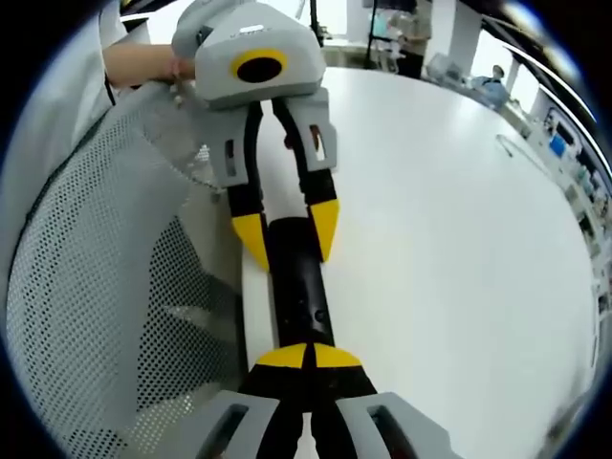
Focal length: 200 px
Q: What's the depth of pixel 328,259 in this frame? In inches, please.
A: 6.5
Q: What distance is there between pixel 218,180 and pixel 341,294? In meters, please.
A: 0.123
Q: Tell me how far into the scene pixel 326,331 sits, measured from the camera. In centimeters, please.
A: 12.5
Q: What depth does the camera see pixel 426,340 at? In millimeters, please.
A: 130
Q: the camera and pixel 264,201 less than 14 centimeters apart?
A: No
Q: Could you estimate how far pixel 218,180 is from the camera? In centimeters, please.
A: 12.3
